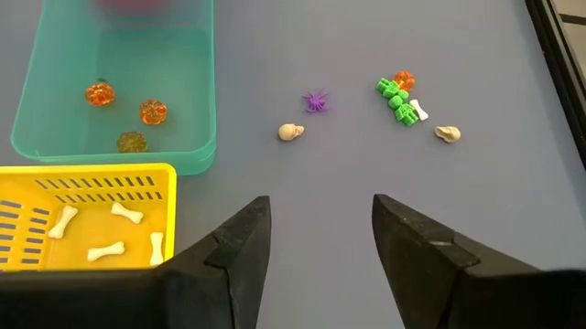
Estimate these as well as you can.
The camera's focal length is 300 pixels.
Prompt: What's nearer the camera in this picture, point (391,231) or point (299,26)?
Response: point (391,231)

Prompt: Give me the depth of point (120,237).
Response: 232 millimeters

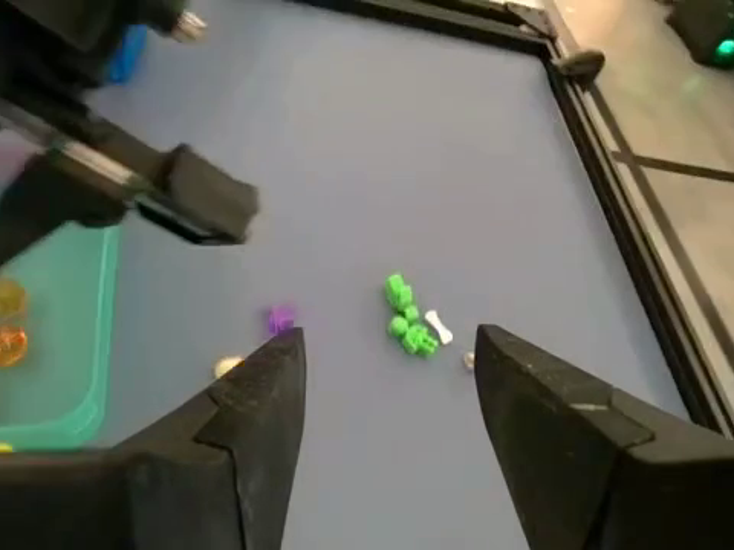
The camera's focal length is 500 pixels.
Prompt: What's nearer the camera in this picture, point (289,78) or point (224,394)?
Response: point (224,394)

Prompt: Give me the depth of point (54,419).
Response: 256 millimeters

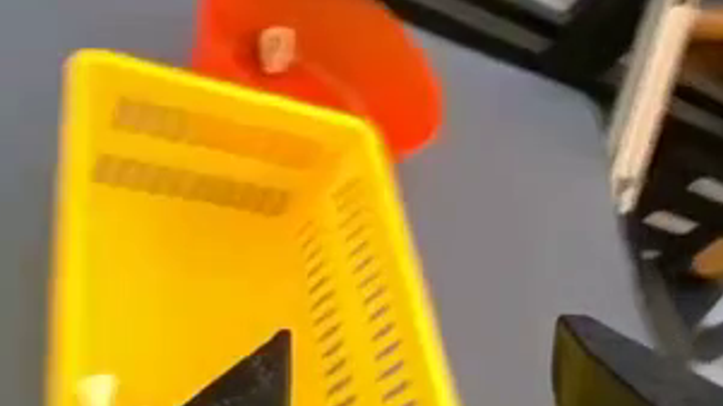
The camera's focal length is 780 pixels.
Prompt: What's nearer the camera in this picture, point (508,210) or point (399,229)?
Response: point (399,229)

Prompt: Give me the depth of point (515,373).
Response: 340 millimeters

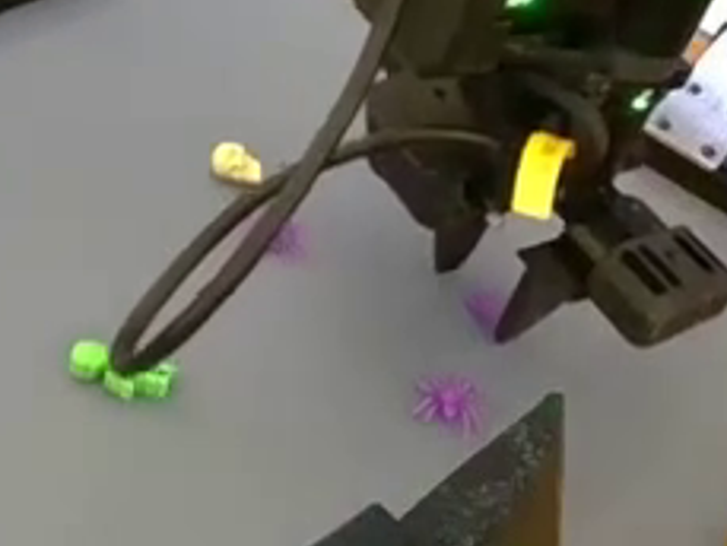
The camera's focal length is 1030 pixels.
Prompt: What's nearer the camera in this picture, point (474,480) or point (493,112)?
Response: point (474,480)

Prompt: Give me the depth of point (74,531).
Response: 362 millimeters

